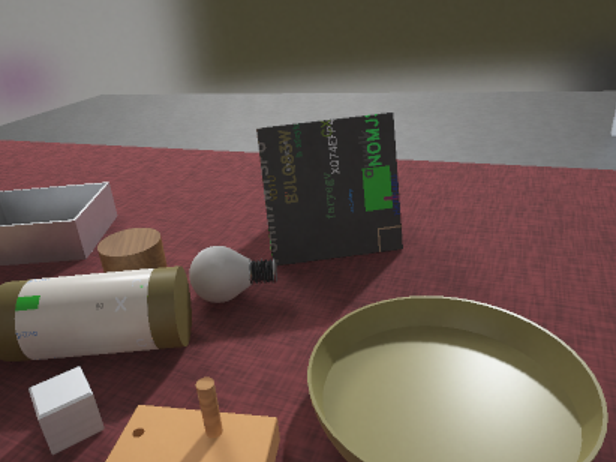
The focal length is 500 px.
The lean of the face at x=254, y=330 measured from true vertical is 90 degrees.
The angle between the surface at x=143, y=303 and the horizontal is 49 degrees.
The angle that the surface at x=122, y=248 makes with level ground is 1 degree.
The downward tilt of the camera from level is 26 degrees.
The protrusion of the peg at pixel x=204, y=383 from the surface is 3cm.
